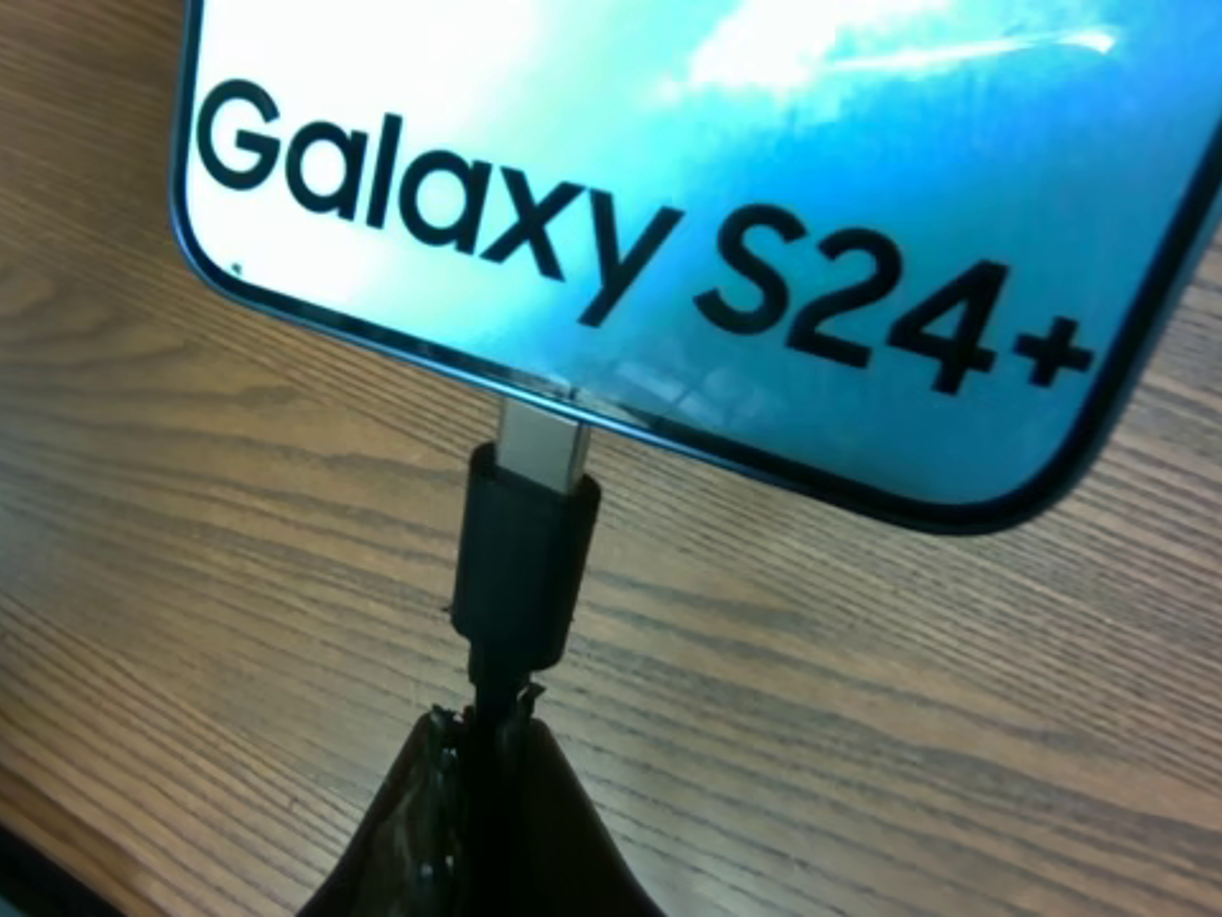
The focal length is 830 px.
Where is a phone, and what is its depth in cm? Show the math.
Pixel: (800, 233)
Opposite edges: (194, 266), (1192, 266)
Span in pixels = 1192 − 194 = 998 px
True span ≈ 7.2 cm
Distance from the camera = focal length × true span ÷ span in pixels = 830 × 7.2 ÷ 998 = 6.0 cm
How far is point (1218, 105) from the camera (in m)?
0.046
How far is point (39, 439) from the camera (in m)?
0.321
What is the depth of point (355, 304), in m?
0.068
